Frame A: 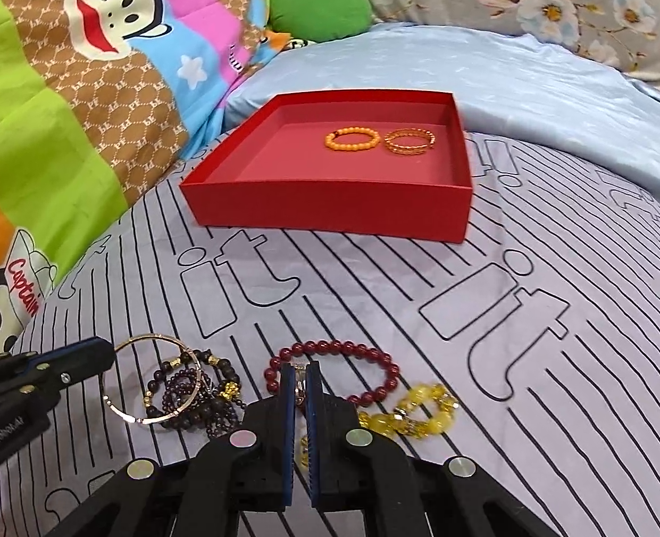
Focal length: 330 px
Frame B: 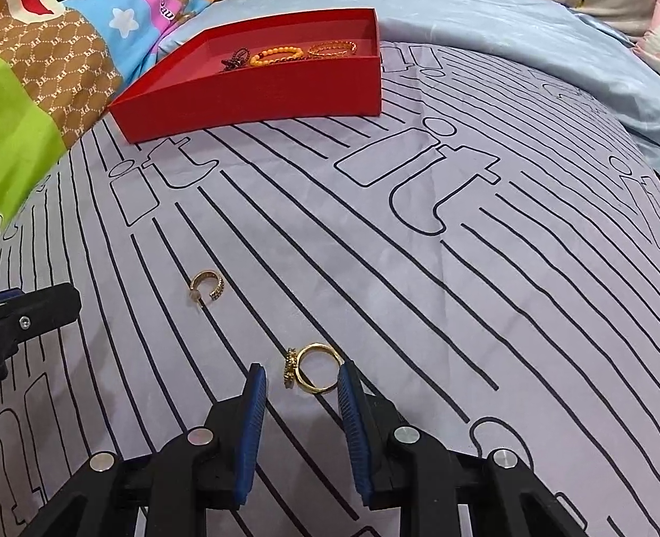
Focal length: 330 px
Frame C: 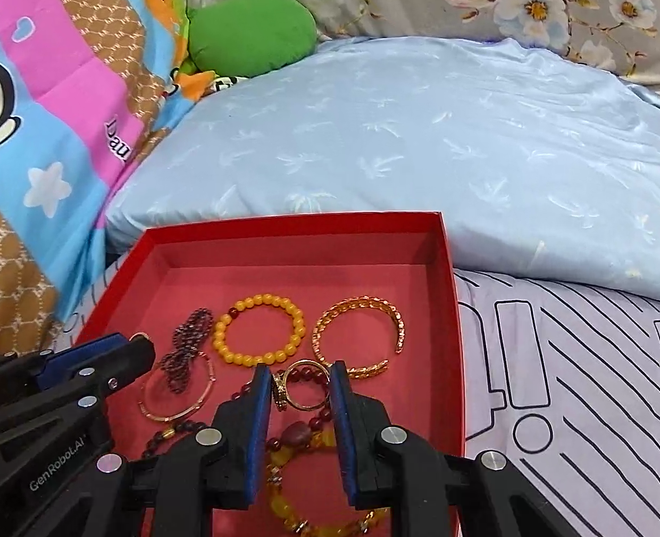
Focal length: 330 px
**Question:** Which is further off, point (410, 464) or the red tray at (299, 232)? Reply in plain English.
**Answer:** That would be the red tray at (299, 232).

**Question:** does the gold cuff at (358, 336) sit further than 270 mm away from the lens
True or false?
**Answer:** false

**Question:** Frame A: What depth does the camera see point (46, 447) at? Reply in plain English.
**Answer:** The depth is 150 mm.

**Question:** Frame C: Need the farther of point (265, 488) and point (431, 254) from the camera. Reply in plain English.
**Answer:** Point (431, 254) is deeper.

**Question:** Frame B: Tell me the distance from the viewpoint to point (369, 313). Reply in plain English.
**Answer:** Maybe 142 mm.

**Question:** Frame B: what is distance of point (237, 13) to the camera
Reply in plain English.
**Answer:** Close to 437 mm.

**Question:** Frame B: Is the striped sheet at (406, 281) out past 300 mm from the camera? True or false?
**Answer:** false

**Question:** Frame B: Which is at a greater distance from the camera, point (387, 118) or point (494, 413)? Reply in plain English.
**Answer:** Point (387, 118), by depth.

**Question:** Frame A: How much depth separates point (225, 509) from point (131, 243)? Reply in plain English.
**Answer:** by 251 mm

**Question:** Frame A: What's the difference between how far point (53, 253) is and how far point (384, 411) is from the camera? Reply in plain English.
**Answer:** Depth difference is 126 mm.

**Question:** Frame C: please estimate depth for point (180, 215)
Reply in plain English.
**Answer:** Estimated at 292 mm.

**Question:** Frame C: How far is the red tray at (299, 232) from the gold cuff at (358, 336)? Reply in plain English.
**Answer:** My estimate is 84 mm.

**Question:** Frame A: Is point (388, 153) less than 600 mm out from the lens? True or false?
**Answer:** true

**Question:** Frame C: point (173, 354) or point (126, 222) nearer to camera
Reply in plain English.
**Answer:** Point (173, 354) is closest.

